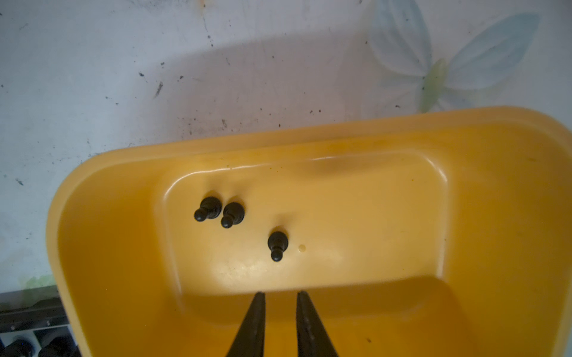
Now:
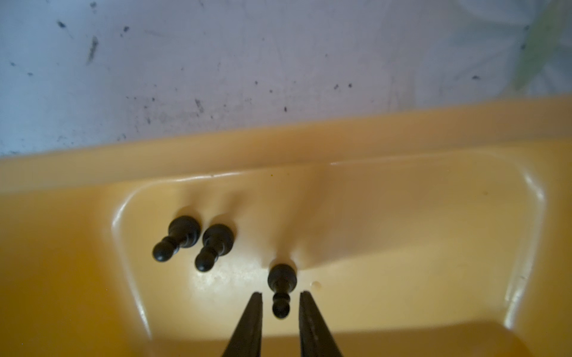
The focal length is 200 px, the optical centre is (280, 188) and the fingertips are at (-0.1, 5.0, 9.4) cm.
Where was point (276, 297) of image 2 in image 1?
[273, 250]
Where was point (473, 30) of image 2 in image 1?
[391, 78]
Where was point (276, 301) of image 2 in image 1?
[273, 251]
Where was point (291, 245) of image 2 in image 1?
[284, 217]
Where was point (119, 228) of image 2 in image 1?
[165, 205]
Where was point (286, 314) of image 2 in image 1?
[280, 258]
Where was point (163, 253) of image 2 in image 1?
[200, 215]
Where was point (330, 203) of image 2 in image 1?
[310, 187]
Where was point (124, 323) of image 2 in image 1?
[164, 279]
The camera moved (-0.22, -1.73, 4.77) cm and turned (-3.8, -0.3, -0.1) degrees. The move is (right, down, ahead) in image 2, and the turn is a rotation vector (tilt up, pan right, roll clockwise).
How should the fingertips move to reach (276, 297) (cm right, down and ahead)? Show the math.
In image 1: (273, 250)
Lens distortion: small
Corrected for the turn = (273, 250) rotated by (3.8, 0.3, 0.1) degrees = (274, 236)
Shift in y = 236 - 297 = -61 px
Pixels from centre = 236 - 188 = 48 px
Depth = (focal length · move down - pixels from centre · move ahead) / shift = (200 · (-1.73) - 48 · 4.77) / (-61) = (-346 - 228.96) / (-61) = -574.96 / (-61) = 9.4 cm
Right of the camera ≈ -0.2 cm
Down from the camera ≈ 4.8 cm
Offset = (right, down, depth) - fingertips = (-0.2, 4.8, 9.4) - (-0.1, 5.0, 9.4) = (-0.1, -0.2, 0.0) cm
If I closed now, would that point be between the fingertips? yes
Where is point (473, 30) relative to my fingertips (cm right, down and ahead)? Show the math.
In image 1: (391, 78)
Lens distortion: small
Corrected for the turn = (391, 78) rotated by (3.8, 0.3, 0.1) degrees = (397, 60)
Shift in x = 397 - 473 = -76 px
Pixels from centre = 397 - 280 = 117 px
Depth = (focal length · move right - pixels from centre · move ahead) / shift = (200 · (-0.22) - 117 · 4.77) / (-76) = (-44 - 558.09) / (-76) = -602.09 / (-76) = 7.9 cm
Right of the camera ≈ 7.6 cm
Down from the camera ≈ -5.9 cm
Offset = (right, down, depth) - fingertips = (7.6, -5.9, 7.9) - (-0.1, 5.0, 9.4) = (7.7, -10.9, -1.5) cm
If I closed now, would that point be between the fingertips? no
